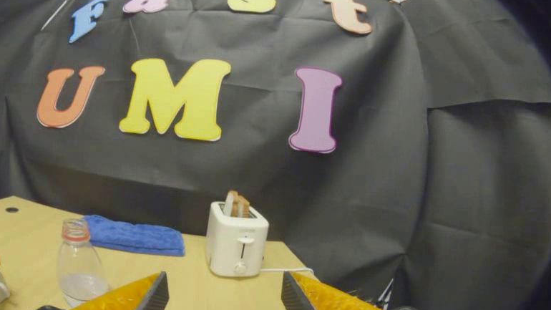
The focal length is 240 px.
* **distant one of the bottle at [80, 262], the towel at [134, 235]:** towel
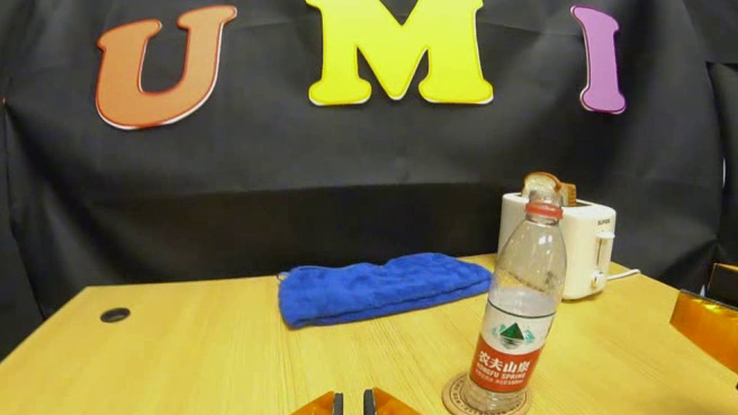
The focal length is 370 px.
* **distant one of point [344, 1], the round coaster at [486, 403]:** point [344, 1]
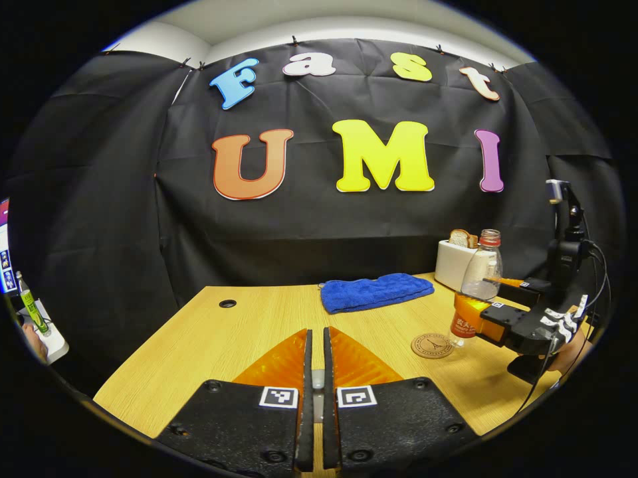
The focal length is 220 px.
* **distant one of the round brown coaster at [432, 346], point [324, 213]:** point [324, 213]
